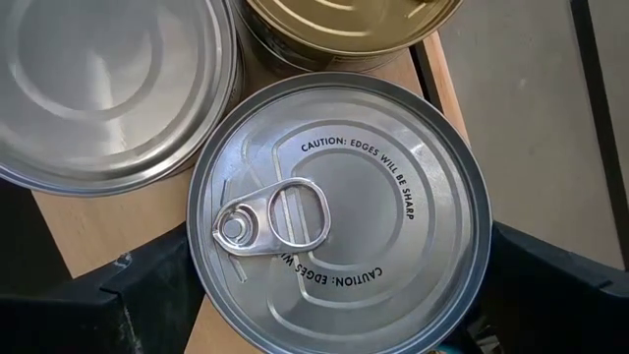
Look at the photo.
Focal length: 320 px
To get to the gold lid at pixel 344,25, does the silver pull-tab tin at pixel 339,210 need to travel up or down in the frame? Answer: up
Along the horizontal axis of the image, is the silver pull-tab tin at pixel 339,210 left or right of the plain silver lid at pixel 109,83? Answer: right
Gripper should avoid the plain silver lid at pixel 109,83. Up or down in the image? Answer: down
